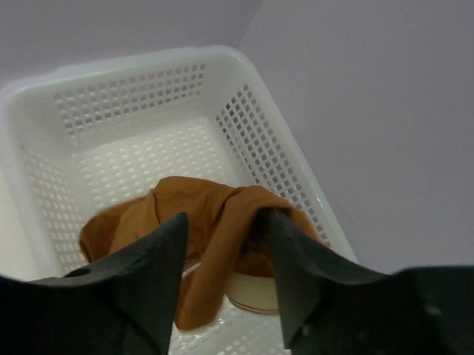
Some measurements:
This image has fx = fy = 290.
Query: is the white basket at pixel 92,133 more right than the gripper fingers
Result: no
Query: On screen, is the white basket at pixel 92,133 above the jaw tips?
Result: yes
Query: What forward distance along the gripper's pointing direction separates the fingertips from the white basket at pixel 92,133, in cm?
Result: 17.5 cm
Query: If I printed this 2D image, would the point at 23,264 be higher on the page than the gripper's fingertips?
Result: no
